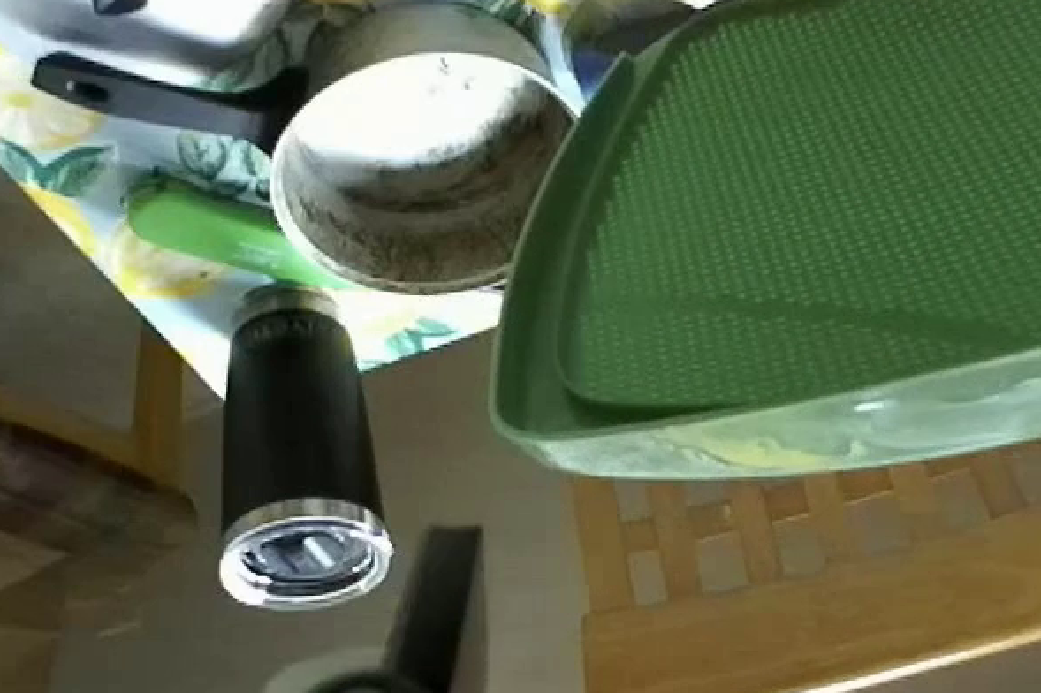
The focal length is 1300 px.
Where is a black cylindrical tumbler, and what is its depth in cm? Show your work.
Pixel: (297, 419)
Opposite edges: (305, 609), (310, 294)
Size in the image = sqrt((310 - 305)^2 + (609 - 294)^2) = 315 px
True size: about 18.6 cm
Distance = focal length * true size / size in the image = 1300 * 18.6 / 315 = 76.8 cm
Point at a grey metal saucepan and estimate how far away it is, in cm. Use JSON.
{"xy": [423, 182], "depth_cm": 73.1}
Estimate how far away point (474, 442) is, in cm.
179.0
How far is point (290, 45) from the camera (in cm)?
62.6
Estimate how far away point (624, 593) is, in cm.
98.6
